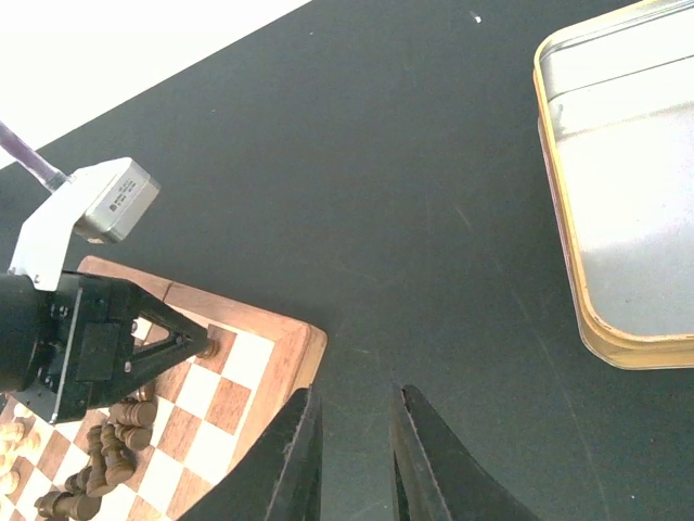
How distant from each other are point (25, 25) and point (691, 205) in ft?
2.254

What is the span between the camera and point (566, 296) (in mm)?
237

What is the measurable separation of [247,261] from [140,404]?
132 mm

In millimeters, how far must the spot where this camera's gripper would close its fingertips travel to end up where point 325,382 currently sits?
192

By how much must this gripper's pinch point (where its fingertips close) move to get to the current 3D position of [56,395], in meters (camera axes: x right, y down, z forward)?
(-0.129, 0.026, 0.090)

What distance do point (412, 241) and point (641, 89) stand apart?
0.556 ft

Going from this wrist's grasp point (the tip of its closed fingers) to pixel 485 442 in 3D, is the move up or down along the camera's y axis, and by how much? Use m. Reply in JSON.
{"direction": "down", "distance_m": 0.064}

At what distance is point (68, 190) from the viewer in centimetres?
22.1

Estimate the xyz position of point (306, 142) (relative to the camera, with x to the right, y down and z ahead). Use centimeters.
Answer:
(-3.2, -10.6, 37.9)

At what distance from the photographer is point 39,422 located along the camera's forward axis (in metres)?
0.356

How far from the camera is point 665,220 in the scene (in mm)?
228

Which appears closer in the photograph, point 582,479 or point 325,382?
point 582,479

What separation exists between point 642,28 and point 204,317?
33.0 centimetres

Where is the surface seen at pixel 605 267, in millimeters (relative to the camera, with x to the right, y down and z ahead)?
(145, 3, 232)

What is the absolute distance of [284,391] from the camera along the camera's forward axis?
265mm

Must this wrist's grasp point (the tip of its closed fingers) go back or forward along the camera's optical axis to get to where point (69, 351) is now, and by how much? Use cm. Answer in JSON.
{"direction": "forward", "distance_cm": 9.3}

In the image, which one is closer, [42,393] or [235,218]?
[42,393]

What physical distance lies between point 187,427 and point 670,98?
0.371m

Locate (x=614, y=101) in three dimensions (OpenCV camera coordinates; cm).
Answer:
(17.3, -10.2, 26.7)

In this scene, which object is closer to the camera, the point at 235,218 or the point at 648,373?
the point at 648,373

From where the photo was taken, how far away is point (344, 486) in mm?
250

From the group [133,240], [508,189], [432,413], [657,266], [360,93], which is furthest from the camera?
[133,240]

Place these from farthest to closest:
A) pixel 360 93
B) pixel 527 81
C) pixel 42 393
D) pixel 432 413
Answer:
pixel 360 93 → pixel 527 81 → pixel 42 393 → pixel 432 413

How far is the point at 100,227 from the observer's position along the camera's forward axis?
0.212 m

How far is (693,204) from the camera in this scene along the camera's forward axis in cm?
22.6

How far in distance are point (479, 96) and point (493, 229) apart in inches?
4.47

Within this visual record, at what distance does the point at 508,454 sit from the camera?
0.220m
